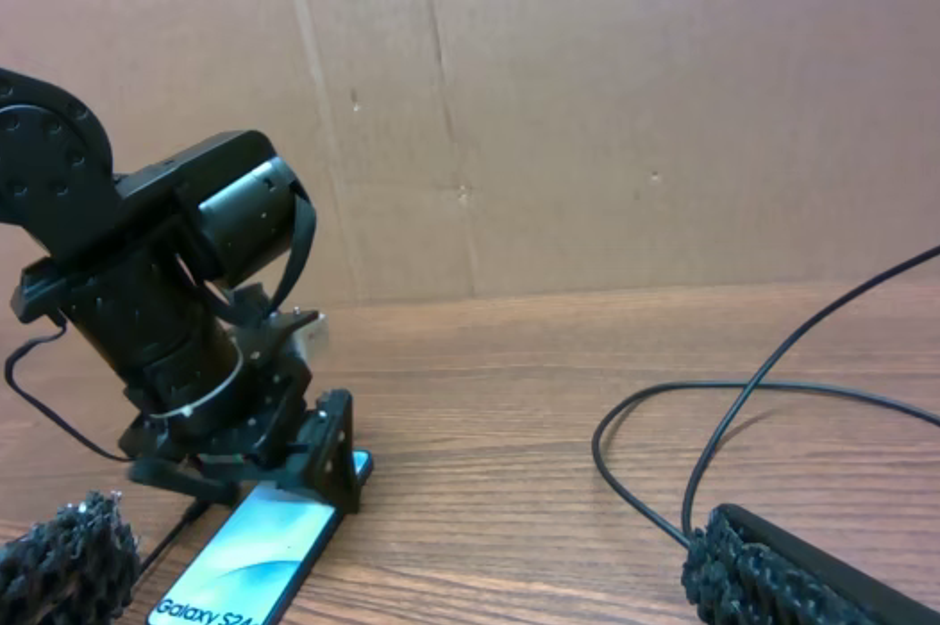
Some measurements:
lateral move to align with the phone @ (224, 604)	11 centimeters to the left
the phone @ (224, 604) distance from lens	31 centimeters
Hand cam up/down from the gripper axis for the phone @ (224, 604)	Down
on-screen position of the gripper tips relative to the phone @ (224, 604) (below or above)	Above
